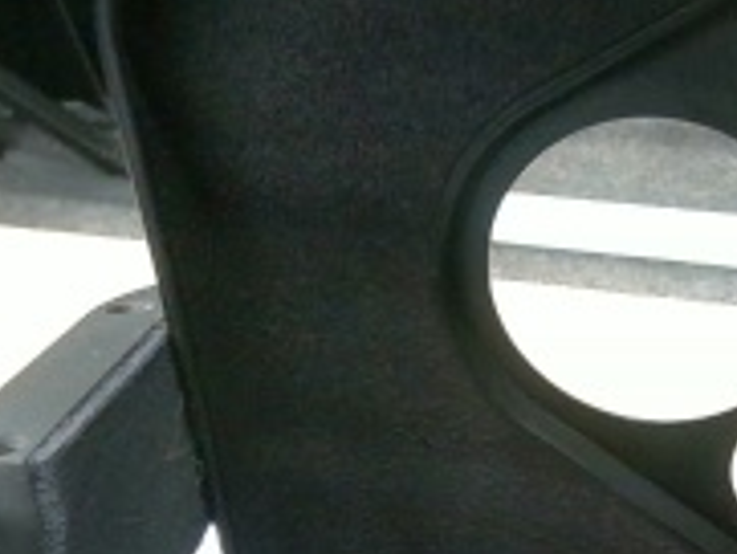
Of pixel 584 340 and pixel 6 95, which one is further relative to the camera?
pixel 6 95

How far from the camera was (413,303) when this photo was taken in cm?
7.7

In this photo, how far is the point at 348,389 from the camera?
0.267ft

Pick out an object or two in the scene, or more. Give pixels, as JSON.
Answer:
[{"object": "black phone case", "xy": [620, 389]}]

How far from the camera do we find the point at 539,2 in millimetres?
64

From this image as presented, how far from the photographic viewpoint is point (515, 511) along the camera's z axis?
81 mm

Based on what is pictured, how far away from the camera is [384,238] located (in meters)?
0.07

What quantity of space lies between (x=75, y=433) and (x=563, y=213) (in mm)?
1241

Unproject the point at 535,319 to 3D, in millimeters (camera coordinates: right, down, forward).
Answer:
(62, 16, 320)

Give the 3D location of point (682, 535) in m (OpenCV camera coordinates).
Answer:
(0.029, 0.024, 0.077)

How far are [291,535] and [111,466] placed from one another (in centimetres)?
1.9

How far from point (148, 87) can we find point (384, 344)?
0.03 m

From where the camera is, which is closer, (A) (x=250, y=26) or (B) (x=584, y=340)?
(A) (x=250, y=26)

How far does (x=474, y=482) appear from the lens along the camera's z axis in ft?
0.27

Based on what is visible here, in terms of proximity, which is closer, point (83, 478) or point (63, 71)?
point (83, 478)

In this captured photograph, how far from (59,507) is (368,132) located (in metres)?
0.04

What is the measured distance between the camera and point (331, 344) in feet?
0.26

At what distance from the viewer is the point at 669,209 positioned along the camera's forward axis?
1228mm
